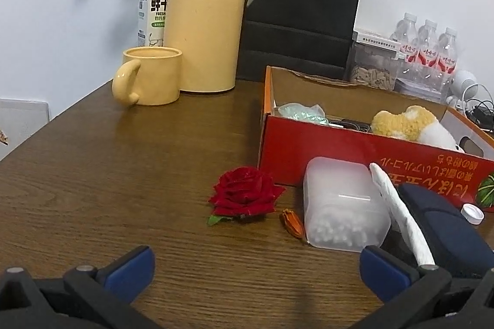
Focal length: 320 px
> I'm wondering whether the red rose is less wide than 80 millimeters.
Yep
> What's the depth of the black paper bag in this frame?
603 millimeters
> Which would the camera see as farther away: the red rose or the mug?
The mug
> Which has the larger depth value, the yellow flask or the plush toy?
The yellow flask
